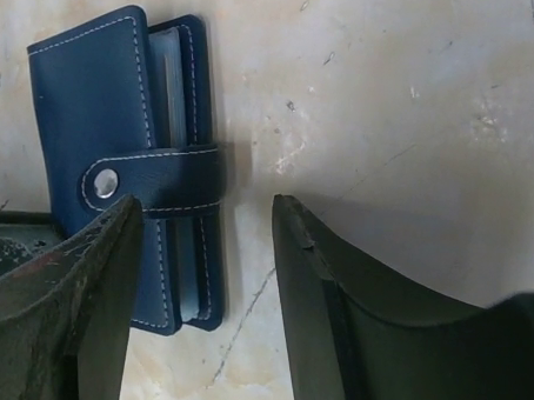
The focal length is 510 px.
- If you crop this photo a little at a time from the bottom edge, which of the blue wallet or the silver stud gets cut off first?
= the silver stud
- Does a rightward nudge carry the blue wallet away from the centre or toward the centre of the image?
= toward the centre
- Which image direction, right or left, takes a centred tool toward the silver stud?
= left
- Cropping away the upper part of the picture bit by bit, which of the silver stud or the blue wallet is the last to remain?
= the silver stud
